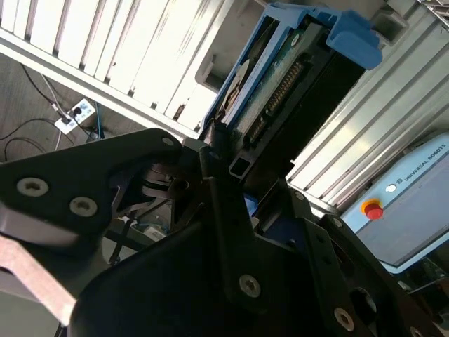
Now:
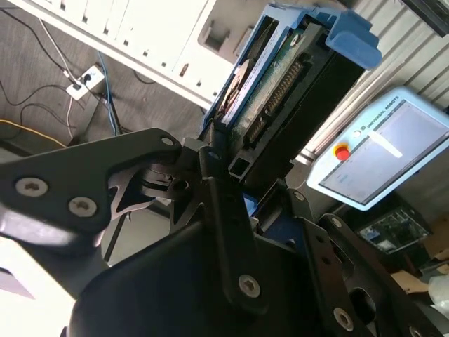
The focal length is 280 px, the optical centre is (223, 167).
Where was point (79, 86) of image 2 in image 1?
[68, 120]
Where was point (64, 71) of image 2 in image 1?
[53, 104]
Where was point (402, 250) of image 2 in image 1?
[417, 291]
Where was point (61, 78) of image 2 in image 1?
[49, 112]
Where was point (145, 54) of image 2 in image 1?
[131, 93]
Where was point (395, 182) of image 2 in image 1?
[433, 242]
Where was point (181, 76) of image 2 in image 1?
[175, 119]
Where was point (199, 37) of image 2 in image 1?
[197, 74]
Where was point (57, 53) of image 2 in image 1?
[46, 85]
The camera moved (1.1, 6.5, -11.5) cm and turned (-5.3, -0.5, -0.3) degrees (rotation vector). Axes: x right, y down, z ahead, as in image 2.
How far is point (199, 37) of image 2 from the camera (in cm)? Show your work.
Match in image 1: (197, 74)
Lens distortion: small
Corrected for the turn = (197, 74) rotated by (5.3, 0.5, 0.3) degrees = (199, 44)
Disparity in y = 44 - 37 = 7 px, too small to triangulate
Estimated depth ≈ 51.4 cm
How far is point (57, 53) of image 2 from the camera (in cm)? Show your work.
Match in image 1: (46, 85)
Lens distortion: small
Corrected for the turn = (46, 85) rotated by (5.3, 0.5, 0.3) degrees = (44, 56)
Disparity in x = 44 - 57 = -13 px
Pixels from centre = 44 - 223 = -179 px
Depth = (focal length * move right - pixels from centre * move ahead) / disparity = (280 * 1.1 - (-179) * (-11.5)) / (-13) = (308 - 2058.5) / (-13) = -1750.5 / (-13) = 134.7 cm
